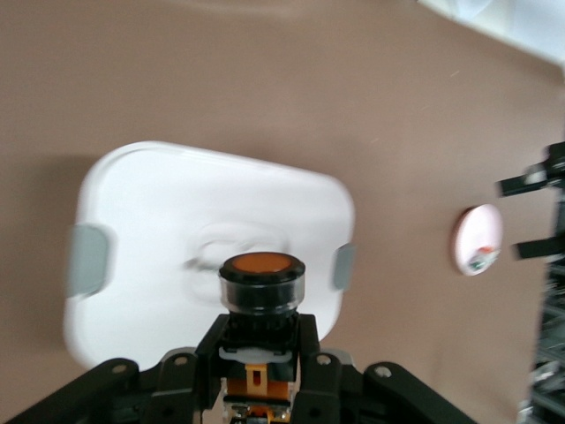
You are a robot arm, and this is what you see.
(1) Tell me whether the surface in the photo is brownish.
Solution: Yes, the surface is brownish.
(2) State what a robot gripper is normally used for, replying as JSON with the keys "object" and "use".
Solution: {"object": "robot gripper", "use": "grasping and moving objects"}
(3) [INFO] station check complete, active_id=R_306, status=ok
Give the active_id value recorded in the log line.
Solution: R_306
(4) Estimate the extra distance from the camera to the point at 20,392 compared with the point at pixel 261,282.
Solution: 30.0 cm
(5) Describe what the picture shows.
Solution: A black and orange gripper is seen in front of a white rounded-rectangular object with grey tabs on a brown surface, with a small pinkish round dish and part of another black mechanism to the right.
